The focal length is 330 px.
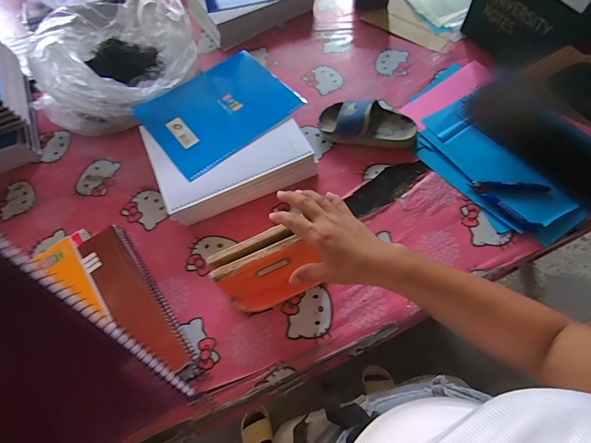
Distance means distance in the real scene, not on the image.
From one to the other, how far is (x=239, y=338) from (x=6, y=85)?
0.624 meters

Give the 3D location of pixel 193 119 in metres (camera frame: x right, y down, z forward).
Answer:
(-0.184, -0.182, 0.596)

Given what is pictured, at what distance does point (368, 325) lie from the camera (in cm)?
47.1

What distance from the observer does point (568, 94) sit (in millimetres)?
588

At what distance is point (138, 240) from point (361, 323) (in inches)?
15.22

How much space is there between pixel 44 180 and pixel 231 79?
405mm

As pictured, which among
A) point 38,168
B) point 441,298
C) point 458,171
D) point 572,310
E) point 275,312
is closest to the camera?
point 441,298

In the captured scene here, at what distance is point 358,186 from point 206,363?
14.54 inches

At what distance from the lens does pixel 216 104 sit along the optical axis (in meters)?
0.611

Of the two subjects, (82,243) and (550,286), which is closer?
(82,243)

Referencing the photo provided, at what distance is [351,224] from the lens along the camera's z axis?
1.251 feet

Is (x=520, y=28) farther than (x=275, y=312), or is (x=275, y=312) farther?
(x=520, y=28)

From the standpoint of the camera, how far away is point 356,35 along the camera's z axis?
0.780m

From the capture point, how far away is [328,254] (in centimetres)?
36.2

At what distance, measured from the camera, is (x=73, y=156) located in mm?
652

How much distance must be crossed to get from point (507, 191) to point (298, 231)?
389mm

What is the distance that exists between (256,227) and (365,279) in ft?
0.796

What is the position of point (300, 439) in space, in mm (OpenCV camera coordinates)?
(8, 349, 521)

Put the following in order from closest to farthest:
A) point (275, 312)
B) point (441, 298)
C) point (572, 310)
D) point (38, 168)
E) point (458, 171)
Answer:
point (441, 298) → point (275, 312) → point (458, 171) → point (38, 168) → point (572, 310)

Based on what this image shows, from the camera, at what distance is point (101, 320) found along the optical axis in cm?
22.6

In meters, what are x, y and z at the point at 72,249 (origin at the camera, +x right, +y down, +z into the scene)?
(-0.342, 0.043, 0.505)

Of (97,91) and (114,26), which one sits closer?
(97,91)

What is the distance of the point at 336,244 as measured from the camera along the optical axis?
360 mm
